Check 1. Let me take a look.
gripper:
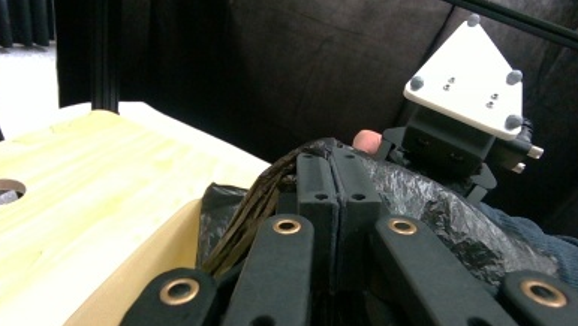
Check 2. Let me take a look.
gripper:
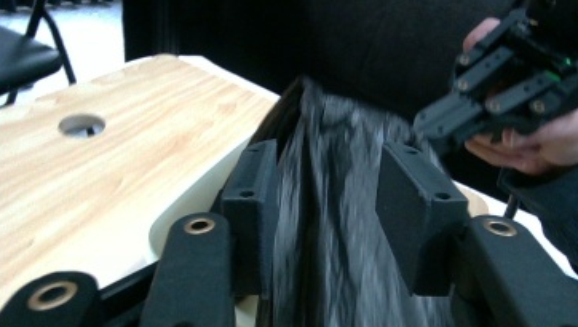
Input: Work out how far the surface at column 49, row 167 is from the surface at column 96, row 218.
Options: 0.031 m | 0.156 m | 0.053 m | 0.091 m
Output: 0.091 m
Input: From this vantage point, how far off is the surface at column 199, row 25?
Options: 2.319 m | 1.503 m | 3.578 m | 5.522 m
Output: 1.503 m
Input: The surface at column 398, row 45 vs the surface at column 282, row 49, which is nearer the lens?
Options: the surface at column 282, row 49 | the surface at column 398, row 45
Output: the surface at column 398, row 45
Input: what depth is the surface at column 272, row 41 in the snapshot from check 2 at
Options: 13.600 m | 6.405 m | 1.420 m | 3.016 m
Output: 1.420 m
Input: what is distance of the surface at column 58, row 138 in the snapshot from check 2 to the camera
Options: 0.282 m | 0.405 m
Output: 0.405 m
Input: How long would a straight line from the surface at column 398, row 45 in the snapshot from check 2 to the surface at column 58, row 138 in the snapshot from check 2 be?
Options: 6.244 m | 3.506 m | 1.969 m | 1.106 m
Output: 1.106 m
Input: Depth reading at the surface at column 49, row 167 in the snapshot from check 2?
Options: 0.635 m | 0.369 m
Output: 0.369 m
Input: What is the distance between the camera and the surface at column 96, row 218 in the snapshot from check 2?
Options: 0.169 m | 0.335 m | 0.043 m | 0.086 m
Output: 0.335 m
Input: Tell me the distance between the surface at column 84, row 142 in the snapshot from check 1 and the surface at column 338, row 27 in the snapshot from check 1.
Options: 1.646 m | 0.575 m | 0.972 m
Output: 0.972 m
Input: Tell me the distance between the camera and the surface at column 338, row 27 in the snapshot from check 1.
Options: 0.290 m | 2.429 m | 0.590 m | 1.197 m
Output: 1.197 m
